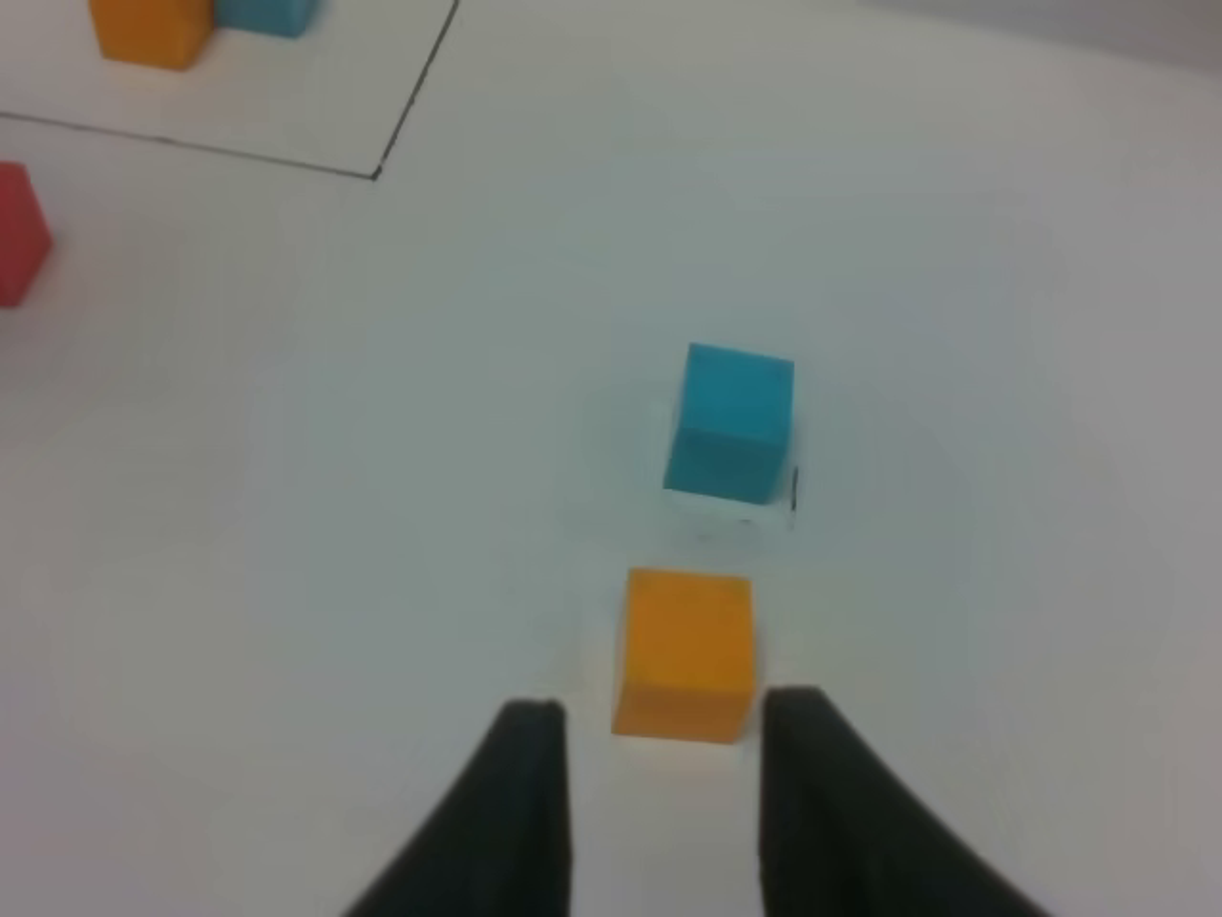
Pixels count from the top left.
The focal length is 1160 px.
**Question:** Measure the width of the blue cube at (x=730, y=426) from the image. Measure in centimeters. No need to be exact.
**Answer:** Around 4 cm, I'd say.

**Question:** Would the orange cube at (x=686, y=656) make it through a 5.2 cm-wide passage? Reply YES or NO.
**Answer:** YES

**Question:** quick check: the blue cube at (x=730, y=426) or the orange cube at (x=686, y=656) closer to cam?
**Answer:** I'd say the orange cube.

